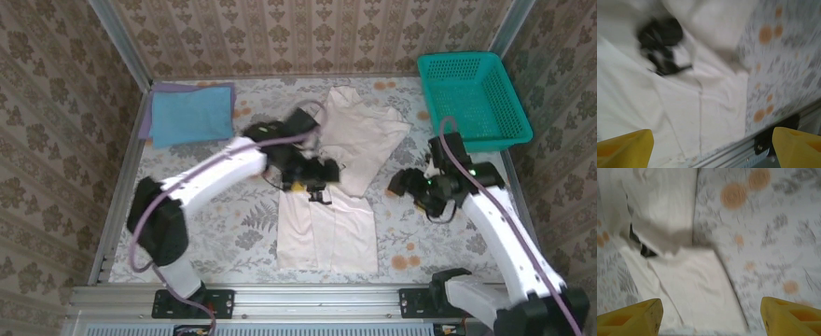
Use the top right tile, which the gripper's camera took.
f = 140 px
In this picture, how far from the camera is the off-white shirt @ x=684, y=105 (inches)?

9.6 in.

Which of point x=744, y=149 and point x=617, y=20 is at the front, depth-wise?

Point x=617, y=20.

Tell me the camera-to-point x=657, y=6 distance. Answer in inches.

7.0 in.

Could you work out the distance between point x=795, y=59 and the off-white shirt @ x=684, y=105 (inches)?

12.4 in.

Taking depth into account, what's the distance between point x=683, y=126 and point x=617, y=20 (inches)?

7.6 in.

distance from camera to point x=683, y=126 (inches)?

10.1 in.

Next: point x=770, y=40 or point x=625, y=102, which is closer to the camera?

Point x=625, y=102.

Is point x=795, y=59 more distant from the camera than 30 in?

No.

